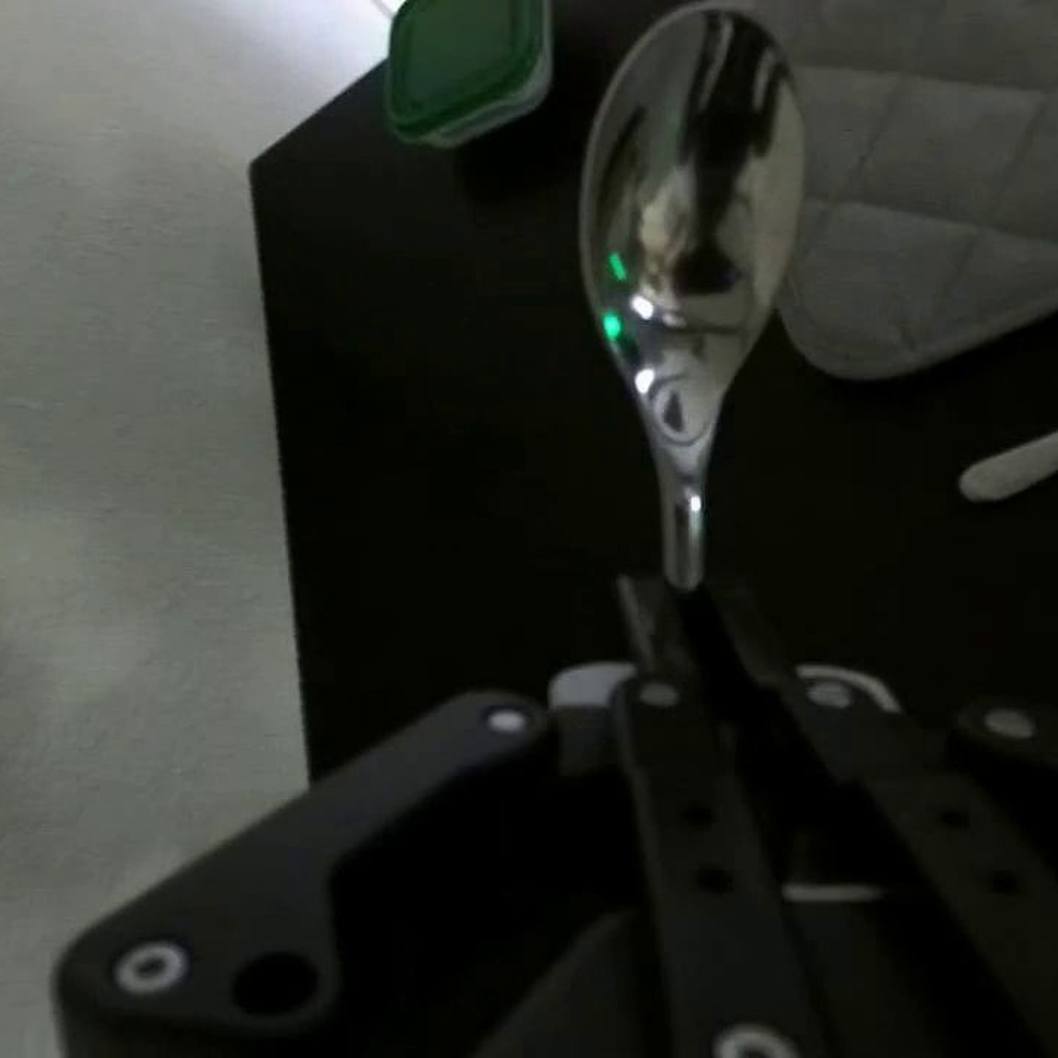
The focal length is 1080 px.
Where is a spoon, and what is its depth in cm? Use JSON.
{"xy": [694, 144], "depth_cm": 16.3}
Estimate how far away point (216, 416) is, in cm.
52.4
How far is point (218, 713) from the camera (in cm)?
45.0
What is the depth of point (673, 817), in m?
0.097
